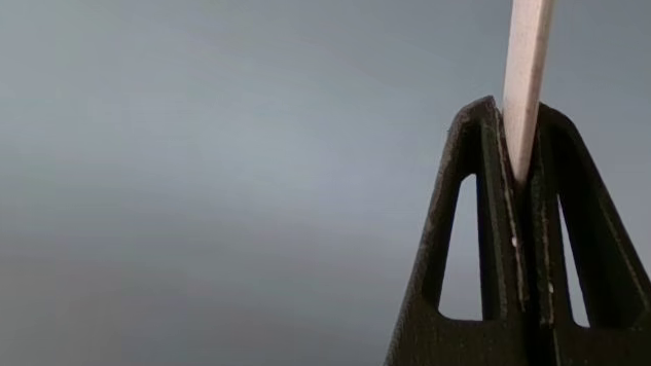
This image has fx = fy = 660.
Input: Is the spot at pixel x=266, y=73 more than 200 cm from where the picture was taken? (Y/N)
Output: N
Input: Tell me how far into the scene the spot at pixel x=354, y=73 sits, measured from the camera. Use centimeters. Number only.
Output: 91.8
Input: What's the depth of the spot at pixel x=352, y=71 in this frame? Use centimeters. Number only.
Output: 91.8
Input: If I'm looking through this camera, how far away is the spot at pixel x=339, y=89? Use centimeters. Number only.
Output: 94.0
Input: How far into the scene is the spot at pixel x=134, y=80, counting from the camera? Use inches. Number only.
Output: 38.1
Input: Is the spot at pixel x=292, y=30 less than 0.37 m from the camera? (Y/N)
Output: N
